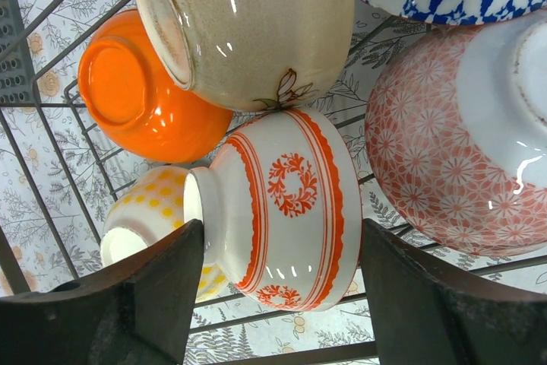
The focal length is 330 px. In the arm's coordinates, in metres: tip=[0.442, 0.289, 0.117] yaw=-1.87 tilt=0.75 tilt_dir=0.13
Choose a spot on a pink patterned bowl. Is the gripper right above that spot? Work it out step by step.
Pink patterned bowl: at (485, 122)
Where the gripper would land: (281, 226)
Gap right in the image ~ 0.076 m
Gap up in the image ~ 0.046 m
Image right, in the arm's axes = (cos(yaw), sin(yaw)) = (cos(-1.87), sin(-1.87)) = (-0.295, -0.956)
Image up, in the arm's axes = (-sin(yaw), cos(yaw)) = (0.956, -0.295)
Move = gap right * image right + gap up * image up = 0.076 * (-0.295, -0.956) + 0.046 * (0.956, -0.295) = (0.022, -0.086) m
Target = tip + move = (0.442, 0.289) + (0.022, -0.086) = (0.464, 0.203) m
Distance to move = sqrt(0.022**2 + (-0.086)**2) = 0.089 m
Lined up (within 0.02 m)? 0.089 >= 0.02, so no
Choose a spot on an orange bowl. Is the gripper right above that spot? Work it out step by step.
Orange bowl: at (158, 121)
Where the gripper would land: (281, 226)
Gap right in the image ~ -0.100 m
Gap up in the image ~ 0.047 m
Image right, in the arm's axes = (cos(yaw), sin(yaw)) = (cos(-1.87), sin(-1.87)) = (-0.295, -0.956)
Image up, in the arm's axes = (-sin(yaw), cos(yaw)) = (0.956, -0.295)
Move = gap right * image right + gap up * image up = -0.100 * (-0.295, -0.956) + 0.047 * (0.956, -0.295) = (0.074, 0.082) m
Target = tip + move = (0.442, 0.289) + (0.074, 0.082) = (0.516, 0.371) m
Distance to move = sqrt(0.074**2 + 0.082**2) = 0.110 m
Lined up (within 0.02 m)? 0.110 >= 0.02, so no
